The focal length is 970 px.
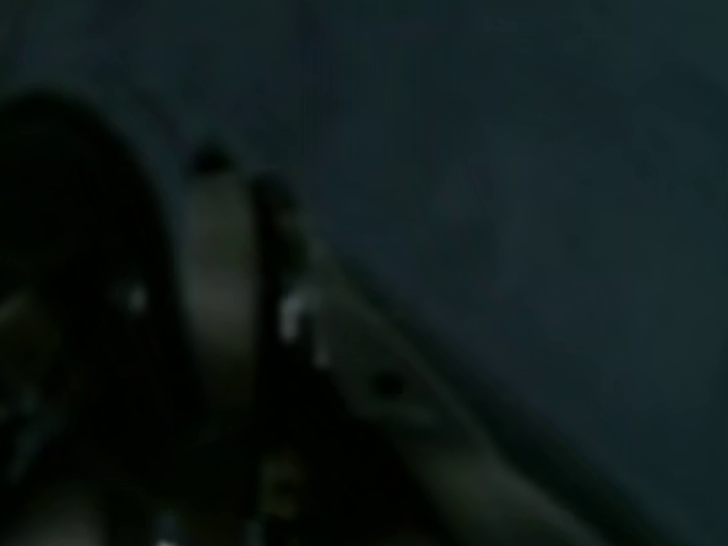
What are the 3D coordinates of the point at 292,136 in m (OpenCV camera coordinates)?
(-0.018, -0.033, 0.233)

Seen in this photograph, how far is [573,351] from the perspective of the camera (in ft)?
0.881

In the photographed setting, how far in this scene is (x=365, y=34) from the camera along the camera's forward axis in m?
0.253

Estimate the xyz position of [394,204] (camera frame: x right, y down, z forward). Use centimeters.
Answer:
(0.6, -1.7, 24.9)

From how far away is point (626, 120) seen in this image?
0.307m

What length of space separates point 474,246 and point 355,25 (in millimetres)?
65

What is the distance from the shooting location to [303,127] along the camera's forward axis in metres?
0.236

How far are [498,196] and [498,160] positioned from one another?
0.033 ft

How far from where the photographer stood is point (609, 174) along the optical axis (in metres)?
0.298

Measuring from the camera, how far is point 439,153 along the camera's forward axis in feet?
0.859

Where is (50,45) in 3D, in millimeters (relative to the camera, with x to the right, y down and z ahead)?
(-66, -48, 197)

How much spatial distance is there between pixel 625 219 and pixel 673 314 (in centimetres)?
3.1

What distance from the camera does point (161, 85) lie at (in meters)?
0.214

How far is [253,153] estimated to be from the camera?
225 millimetres

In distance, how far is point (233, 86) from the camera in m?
0.226
